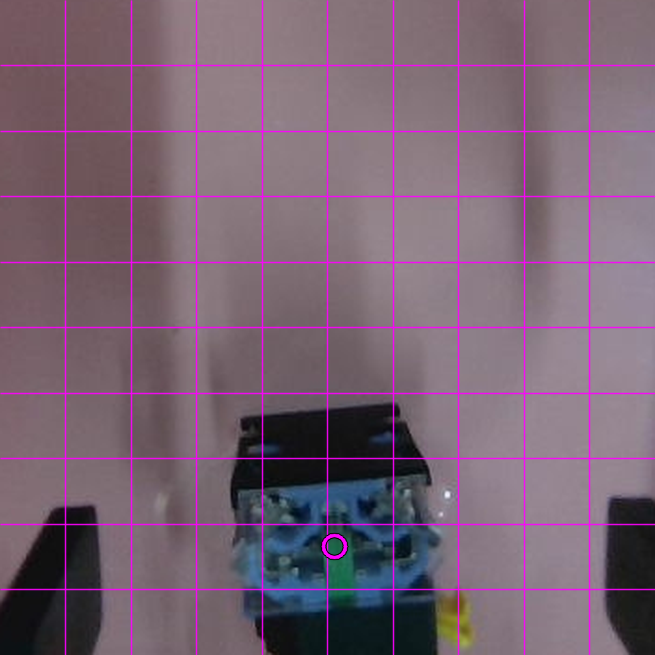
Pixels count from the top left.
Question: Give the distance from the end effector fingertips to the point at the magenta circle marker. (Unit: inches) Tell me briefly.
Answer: It measures 0.5 in.

